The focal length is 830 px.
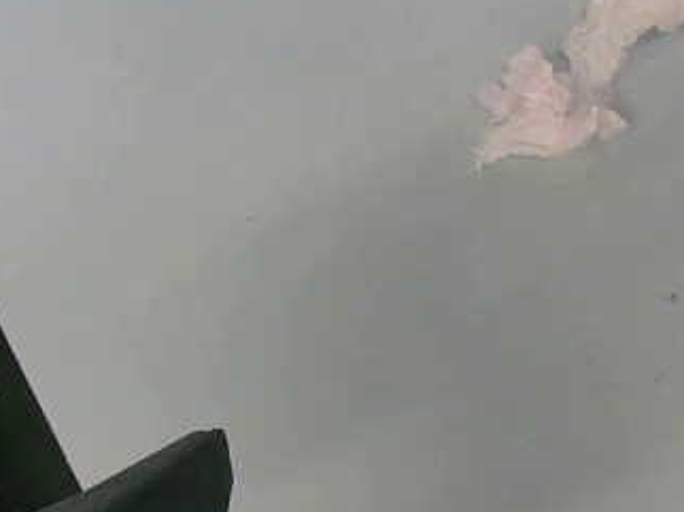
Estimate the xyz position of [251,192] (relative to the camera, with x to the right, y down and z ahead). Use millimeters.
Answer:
(-38, -27, 371)

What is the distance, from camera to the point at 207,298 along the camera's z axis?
356 mm

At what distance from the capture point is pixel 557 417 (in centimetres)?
32.6

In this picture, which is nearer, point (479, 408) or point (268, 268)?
point (479, 408)

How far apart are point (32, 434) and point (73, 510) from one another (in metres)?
0.256

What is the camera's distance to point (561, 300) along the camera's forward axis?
342 millimetres

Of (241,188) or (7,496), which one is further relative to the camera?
(241,188)

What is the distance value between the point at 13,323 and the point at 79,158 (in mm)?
76

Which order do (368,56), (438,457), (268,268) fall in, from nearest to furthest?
(438,457)
(268,268)
(368,56)

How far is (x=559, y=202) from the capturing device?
357 millimetres

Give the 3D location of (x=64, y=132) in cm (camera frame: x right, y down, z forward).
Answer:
(-11.8, -5.2, 38.7)

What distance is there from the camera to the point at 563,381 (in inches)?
13.04

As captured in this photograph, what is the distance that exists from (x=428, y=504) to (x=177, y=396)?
0.109 meters

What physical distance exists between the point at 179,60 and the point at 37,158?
0.074 m

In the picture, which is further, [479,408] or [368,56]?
[368,56]

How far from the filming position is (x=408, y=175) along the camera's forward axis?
1.205 feet

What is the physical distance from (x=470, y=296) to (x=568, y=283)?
42 mm

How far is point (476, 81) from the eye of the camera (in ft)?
1.248

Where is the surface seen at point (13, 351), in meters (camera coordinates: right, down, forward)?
(-0.132, 0.039, 0.356)

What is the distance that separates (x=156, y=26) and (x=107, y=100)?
4.2cm

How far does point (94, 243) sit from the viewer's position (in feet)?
1.210

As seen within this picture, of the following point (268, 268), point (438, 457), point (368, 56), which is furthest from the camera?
point (368, 56)

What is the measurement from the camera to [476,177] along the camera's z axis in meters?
0.364
